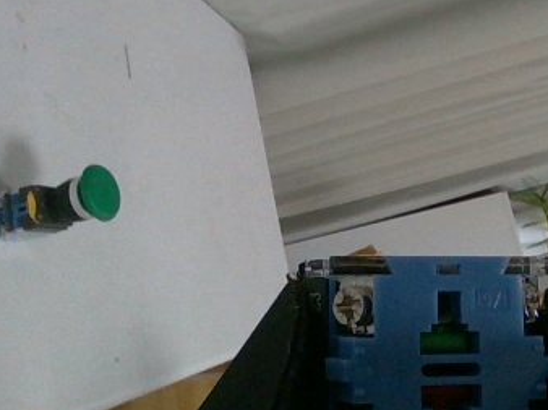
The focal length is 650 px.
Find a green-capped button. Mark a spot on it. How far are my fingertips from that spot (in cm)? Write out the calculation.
Where the fingertips would meet: at (413, 284), depth ≈ 10.2 cm
Green-capped button: at (98, 187), depth ≈ 42.0 cm
Forward = object depth − fingertip depth = 42.0 − 10.2 = 31.8 cm
Right of the fingertips ≈ -17.7 cm
Down from the fingertips ≈ 0.4 cm
Straight-line distance = √(forward² + right² + down²) = √(31.8² + (-17.7)² + 0.4²) = 36.4 cm
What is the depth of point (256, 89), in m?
1.104
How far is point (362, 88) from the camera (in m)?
1.136
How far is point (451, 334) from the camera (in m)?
0.088
